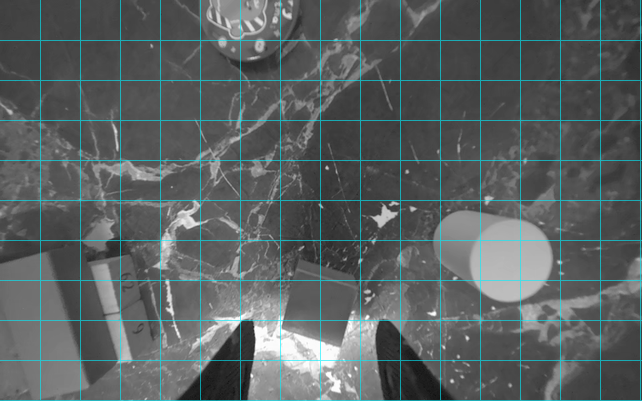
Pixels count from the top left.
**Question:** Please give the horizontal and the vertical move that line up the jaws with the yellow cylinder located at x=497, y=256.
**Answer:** right: 71 mm and up: 32 mm

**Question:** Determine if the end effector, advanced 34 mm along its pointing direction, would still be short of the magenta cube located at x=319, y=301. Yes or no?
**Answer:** no

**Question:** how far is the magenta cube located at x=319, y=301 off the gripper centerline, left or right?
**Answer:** right: 5 mm

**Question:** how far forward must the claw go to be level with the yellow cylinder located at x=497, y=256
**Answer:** 6 mm

